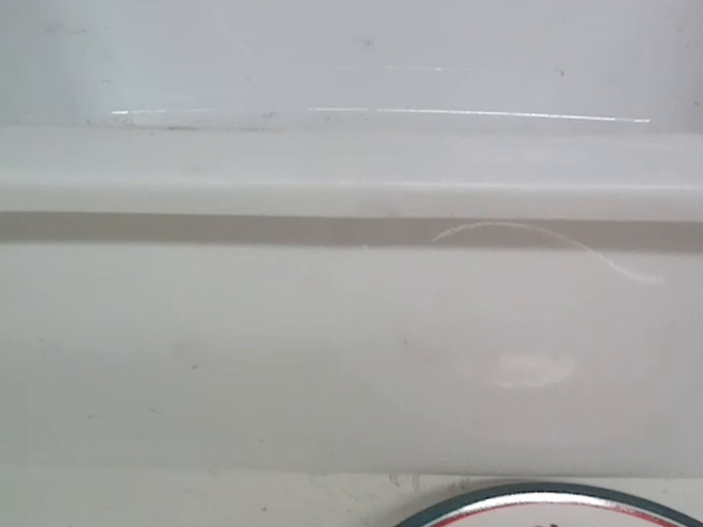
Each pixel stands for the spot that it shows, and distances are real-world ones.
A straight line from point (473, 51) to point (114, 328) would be 0.306 metres long.
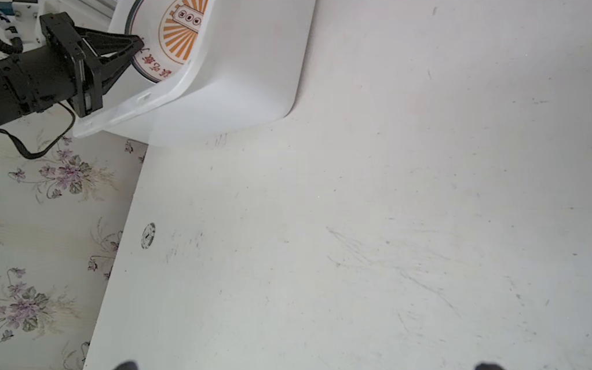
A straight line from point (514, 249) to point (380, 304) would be 0.107 metres long.
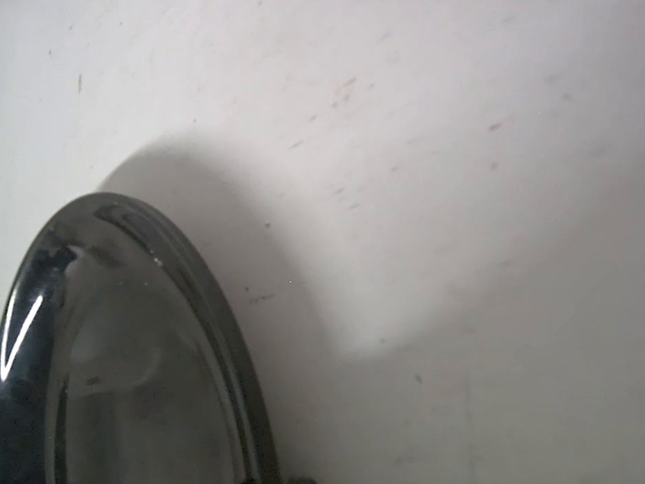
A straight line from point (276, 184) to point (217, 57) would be 0.044 metres long.
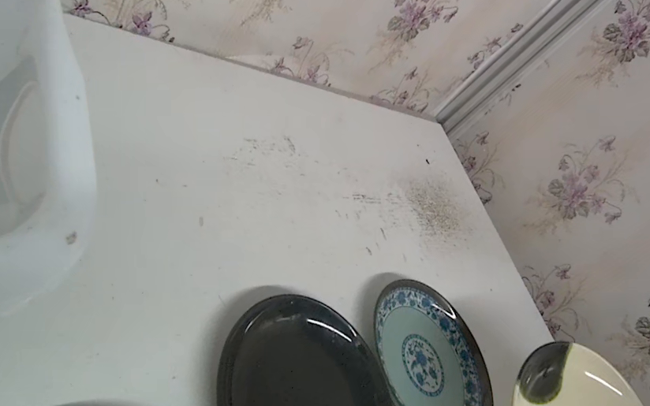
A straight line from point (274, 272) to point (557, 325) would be 0.516 metres long.
